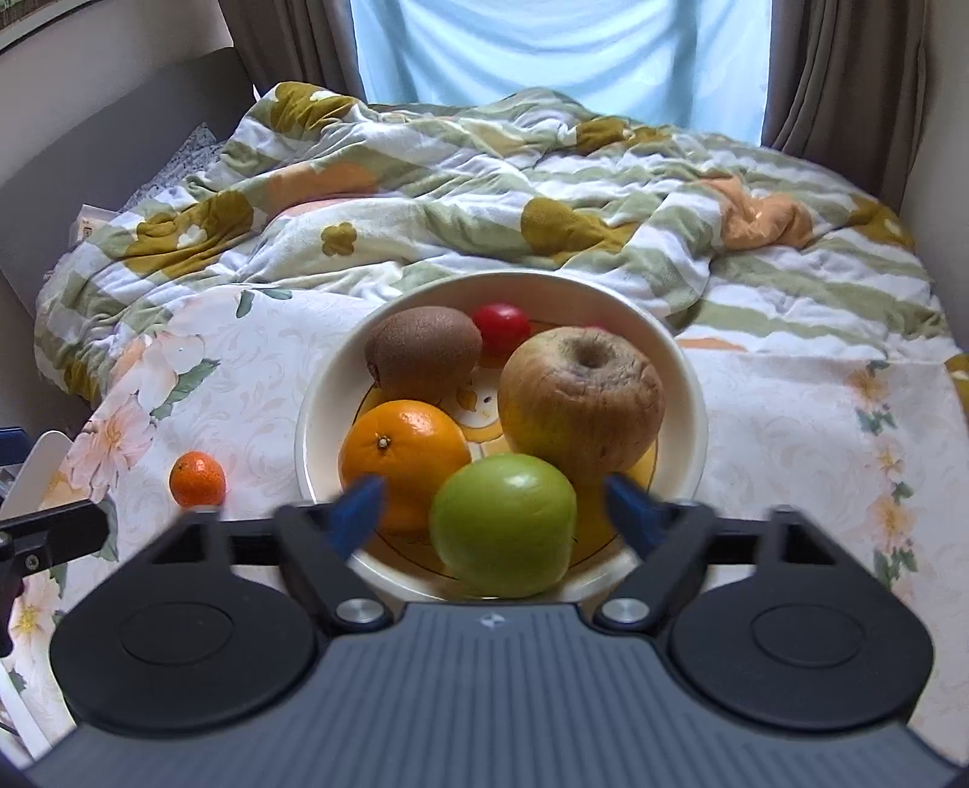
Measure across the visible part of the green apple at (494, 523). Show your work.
Physical size ≈ 5.3 cm
Endpoints: (428, 519), (575, 529)
Apparent size = sqrt((575 - 428)^2 + (529 - 519)^2) = 147 px
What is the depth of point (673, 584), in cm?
6.3
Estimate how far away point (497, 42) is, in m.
1.125
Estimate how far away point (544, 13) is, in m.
1.010
